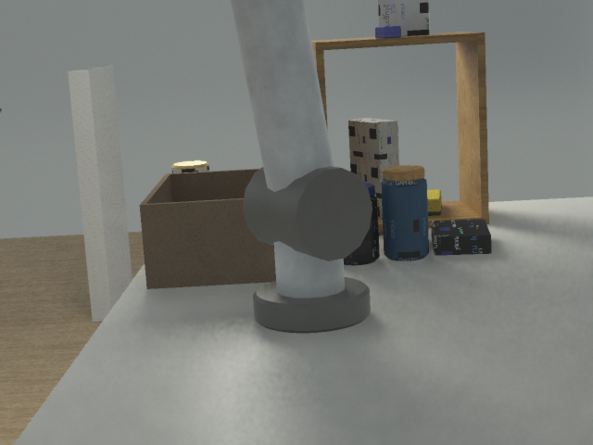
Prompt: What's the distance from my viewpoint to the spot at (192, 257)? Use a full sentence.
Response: The camera sees the spot at (192, 257) at a depth of 1.44 m.

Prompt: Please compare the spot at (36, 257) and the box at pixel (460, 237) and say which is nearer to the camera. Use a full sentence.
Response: When the spot at (36, 257) and the box at pixel (460, 237) are compared by distance to the camera, the closer is the box at pixel (460, 237).

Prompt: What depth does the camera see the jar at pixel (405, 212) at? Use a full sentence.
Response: From the lens, the jar at pixel (405, 212) is about 1.51 m away.

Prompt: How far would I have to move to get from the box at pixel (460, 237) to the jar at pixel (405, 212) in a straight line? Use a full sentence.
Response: Measured in 3D, the distance from the box at pixel (460, 237) to the jar at pixel (405, 212) is 0.10 m.

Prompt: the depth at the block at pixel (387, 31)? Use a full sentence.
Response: The camera sees the block at pixel (387, 31) at a depth of 1.70 m.

